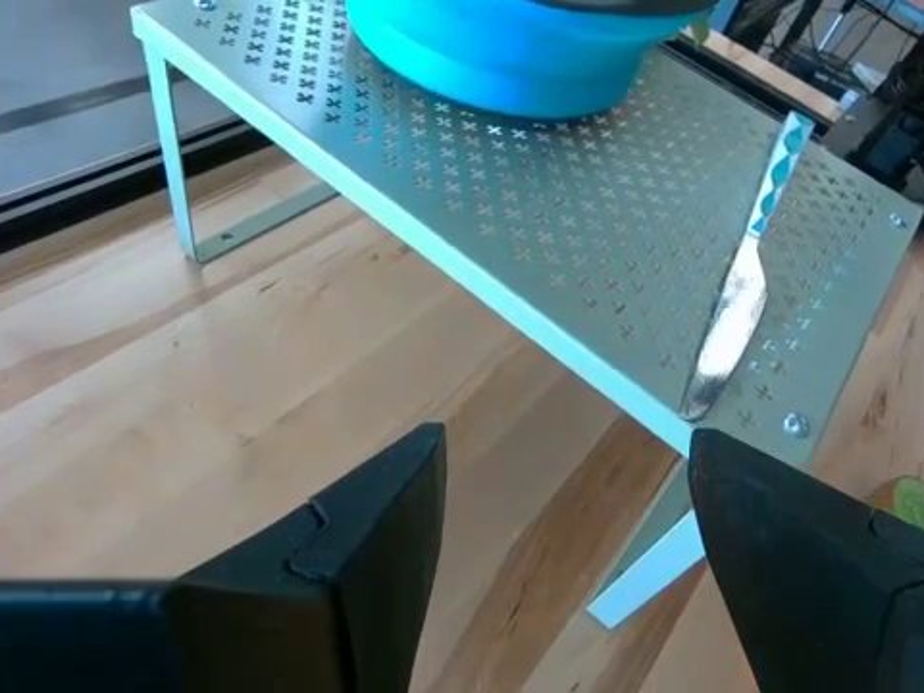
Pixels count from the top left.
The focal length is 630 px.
> After going 8.7 in forward, am I still short of the slim knife @ <747, 289>?
No.
> Does the end effector need a leftward or rightward shift to align with the slim knife @ <747, 289>?
Right, judging by the image.
